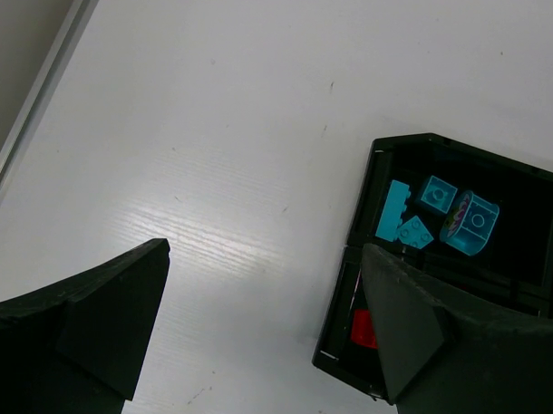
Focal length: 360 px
(1) Depth reading at the tray seen at (354, 253)? Give it in centimetres. Just the number.
Solution: 35
(2) Given pixel (45, 354) and pixel (276, 370), return the one closer to the camera.
Solution: pixel (45, 354)
(3) Pixel (332, 92) and pixel (223, 374): which of them is farther from the lens?
Solution: pixel (332, 92)
(4) Straight-line distance, pixel (332, 92) to the tray seen at (354, 253)? Give it in centimetres. Just the number.
Solution: 19
